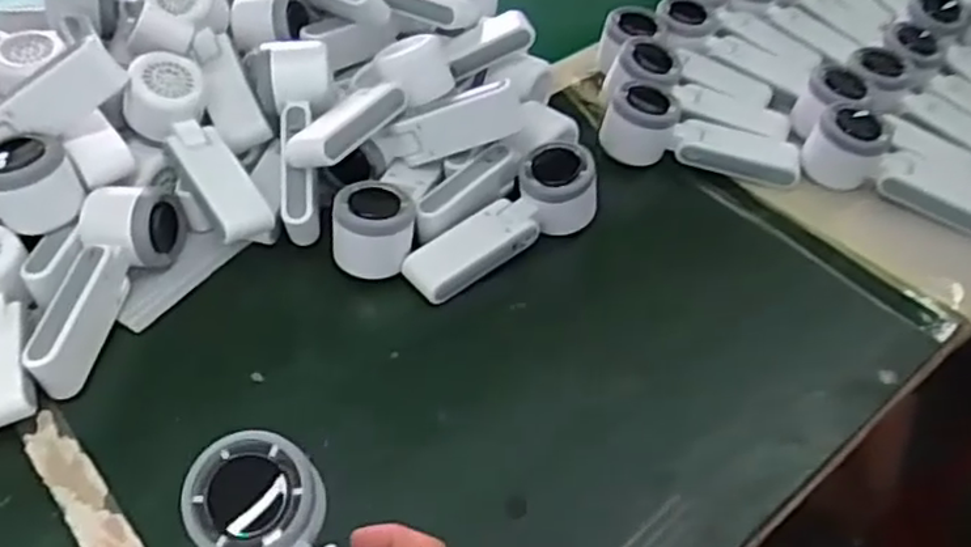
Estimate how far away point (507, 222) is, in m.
0.594
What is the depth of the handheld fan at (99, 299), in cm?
57.2
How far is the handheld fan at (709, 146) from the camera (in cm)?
70.6
